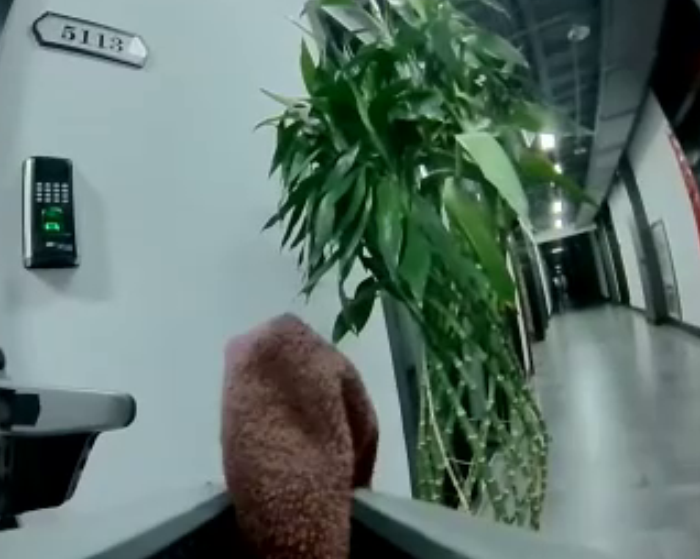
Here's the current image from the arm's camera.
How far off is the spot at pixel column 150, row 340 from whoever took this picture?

49.2 centimeters

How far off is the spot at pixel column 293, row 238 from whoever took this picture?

84.5 centimeters

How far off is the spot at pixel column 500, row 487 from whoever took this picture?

58.6 centimeters

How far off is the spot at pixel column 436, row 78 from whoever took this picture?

57.7 centimeters

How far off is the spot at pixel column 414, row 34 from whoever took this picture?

54.1 centimeters

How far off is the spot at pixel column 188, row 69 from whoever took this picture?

71.1 centimeters

